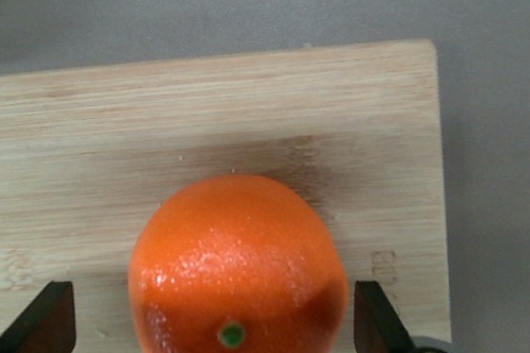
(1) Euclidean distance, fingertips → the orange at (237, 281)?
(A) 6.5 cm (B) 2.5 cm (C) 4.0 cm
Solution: B
